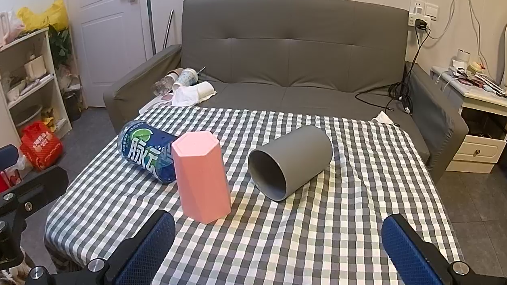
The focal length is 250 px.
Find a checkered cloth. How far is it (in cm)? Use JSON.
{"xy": [300, 271], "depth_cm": 23.1}
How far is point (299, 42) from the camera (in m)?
1.117
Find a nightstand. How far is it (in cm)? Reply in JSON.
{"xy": [491, 120], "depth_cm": 105.8}
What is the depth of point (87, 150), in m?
1.230
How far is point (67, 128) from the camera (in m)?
1.378
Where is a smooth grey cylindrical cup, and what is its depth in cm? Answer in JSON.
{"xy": [280, 166], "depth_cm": 28.0}
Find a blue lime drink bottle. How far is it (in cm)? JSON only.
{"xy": [143, 144], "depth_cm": 30.7}
